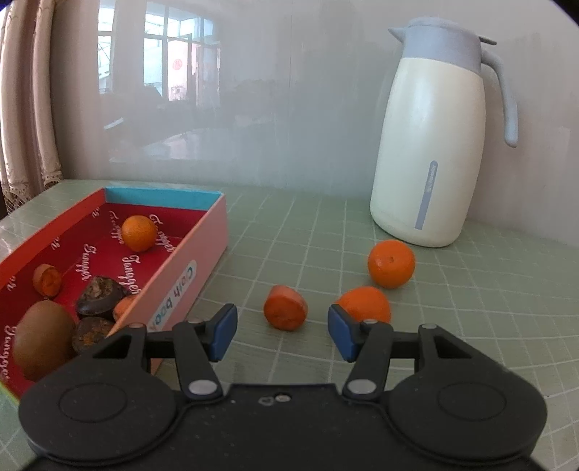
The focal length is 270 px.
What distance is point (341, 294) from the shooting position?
0.22m

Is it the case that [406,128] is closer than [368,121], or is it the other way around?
[406,128]

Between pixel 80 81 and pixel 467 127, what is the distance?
0.73 metres

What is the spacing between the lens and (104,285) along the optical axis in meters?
0.17

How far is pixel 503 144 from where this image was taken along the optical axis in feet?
0.97

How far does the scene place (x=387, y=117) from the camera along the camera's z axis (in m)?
0.27

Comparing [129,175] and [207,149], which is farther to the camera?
[129,175]

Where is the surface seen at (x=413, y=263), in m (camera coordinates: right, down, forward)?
(0.111, 0.014, 0.212)

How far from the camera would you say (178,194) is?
0.845 feet

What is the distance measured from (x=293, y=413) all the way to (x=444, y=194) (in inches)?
10.76

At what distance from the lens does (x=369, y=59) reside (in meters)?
0.30

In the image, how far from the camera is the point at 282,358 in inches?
6.62

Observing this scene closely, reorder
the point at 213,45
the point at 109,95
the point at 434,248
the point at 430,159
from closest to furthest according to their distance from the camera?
the point at 430,159 → the point at 434,248 → the point at 213,45 → the point at 109,95

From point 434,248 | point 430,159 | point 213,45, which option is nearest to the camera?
point 430,159

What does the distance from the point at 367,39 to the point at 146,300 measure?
404 millimetres

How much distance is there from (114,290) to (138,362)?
13.9 centimetres

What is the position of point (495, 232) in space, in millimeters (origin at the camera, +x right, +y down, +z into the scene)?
(332, -23, 328)

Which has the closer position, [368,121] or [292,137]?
[368,121]

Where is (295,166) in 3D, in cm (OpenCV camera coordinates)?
(1.9, -12.6, 41.2)

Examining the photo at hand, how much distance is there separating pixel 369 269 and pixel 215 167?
33.2 cm

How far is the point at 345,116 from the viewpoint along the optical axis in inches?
13.92

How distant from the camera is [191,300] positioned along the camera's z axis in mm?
200

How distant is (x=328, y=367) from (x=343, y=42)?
0.40 meters
